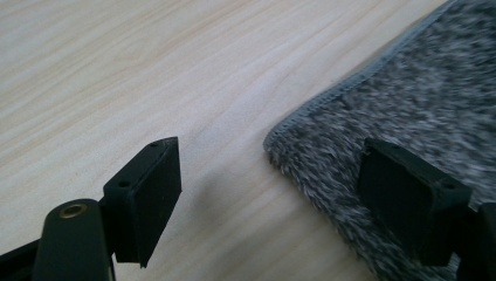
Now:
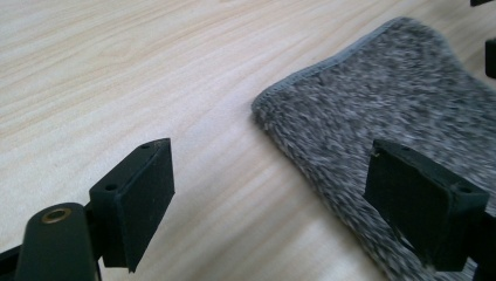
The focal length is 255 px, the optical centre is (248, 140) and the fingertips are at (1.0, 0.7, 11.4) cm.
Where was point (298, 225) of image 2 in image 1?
[306, 244]
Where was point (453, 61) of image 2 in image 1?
out of view
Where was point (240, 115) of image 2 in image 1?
[256, 117]
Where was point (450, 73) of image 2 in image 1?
out of view
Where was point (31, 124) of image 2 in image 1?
[56, 134]
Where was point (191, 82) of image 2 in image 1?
[204, 82]
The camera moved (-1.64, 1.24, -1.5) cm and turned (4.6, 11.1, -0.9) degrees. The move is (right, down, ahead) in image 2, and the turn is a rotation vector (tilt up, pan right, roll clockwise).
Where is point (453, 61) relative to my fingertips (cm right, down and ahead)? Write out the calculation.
Match in image 1: out of view, so can't triangulate
Depth by eye ≈ 17.0 cm
Right of the camera ≈ 13.9 cm
Down from the camera ≈ -5.4 cm
Offset = (right, down, depth) - fingertips = (13.9, -5.4, 17.0) - (1.0, 0.7, 11.4) = (12.9, -6.1, 5.6) cm
Between the fingers? no
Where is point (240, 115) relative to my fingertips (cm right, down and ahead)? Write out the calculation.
Match in image 1: (256, 117)
Lens distortion: small
With the camera's turn undone = (256, 117) rotated by (-4.6, -11.1, 0.9) degrees = (206, 137)
Parallax in x = 206 - 240 = -34 px
Pixels from centre = 206 - 248 = -42 px
Depth = (focal length · move right - pixels from centre · move ahead) / parallax = (255 · (-1.64) - (-42) · (-1.5)) / (-34) = (-418.2 - 63) / (-34) = -481.2 / (-34) = 14.2 cm
Right of the camera = (x - centre x) · depth / focal length = (240 - 248) · 14.2 / 255 = -0.4 cm
Down from the camera = (y - centre y) · depth / focal length = (115 - 140) · 14.2 / 255 = -1.4 cm
Offset = (right, down, depth) - fingertips = (-0.4, -1.4, 14.2) - (1.0, 0.7, 11.4) = (-1.4, -2.1, 2.8) cm
Between the fingers? no
